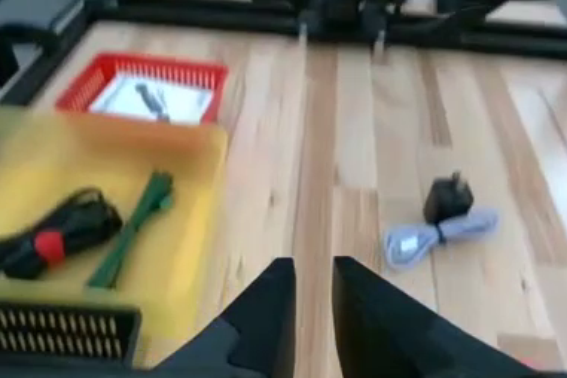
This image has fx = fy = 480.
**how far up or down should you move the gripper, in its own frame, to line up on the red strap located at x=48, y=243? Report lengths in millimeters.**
down by 111 mm

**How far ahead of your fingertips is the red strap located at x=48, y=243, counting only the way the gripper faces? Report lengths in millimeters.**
249 mm

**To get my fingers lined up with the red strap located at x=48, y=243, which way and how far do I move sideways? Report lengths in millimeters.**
left by 190 mm

